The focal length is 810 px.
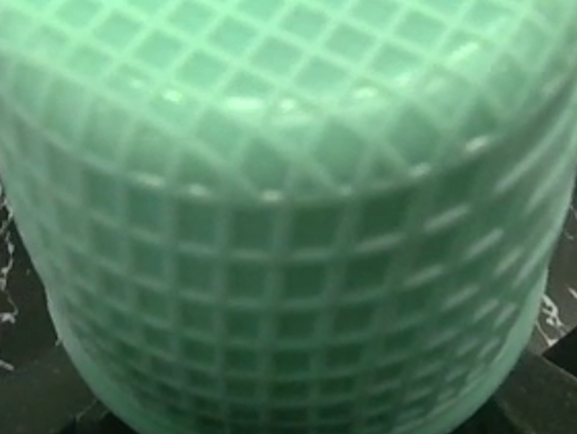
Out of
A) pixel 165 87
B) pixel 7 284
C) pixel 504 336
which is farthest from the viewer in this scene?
pixel 7 284

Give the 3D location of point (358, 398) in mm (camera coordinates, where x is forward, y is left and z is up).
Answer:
(71, -6, -16)

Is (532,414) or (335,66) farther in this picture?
(532,414)

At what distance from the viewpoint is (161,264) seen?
0.193 ft

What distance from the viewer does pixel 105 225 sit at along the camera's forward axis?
2.29 inches

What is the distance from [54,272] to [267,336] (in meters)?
0.020

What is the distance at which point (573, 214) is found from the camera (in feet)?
1.903

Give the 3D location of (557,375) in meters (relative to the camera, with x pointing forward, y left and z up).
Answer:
(0.090, -0.030, -0.018)

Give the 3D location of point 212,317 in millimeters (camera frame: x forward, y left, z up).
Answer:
(62, 6, -8)

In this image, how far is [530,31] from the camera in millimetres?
53

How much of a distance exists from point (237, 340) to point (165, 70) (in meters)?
0.022

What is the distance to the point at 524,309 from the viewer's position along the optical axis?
76 mm

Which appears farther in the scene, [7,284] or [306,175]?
[7,284]

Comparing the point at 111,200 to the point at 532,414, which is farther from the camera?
the point at 532,414

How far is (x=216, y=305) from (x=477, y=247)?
2.0 centimetres

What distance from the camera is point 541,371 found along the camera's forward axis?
91 mm

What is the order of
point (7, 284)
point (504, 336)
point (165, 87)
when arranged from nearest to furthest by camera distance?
1. point (165, 87)
2. point (504, 336)
3. point (7, 284)

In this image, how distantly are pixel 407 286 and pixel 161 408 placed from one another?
0.028 metres

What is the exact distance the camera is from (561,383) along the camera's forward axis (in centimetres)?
8.8

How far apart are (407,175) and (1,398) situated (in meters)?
0.052

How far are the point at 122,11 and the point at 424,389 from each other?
42 millimetres

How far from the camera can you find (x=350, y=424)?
7.5 centimetres

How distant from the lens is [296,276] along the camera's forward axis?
5.8 cm
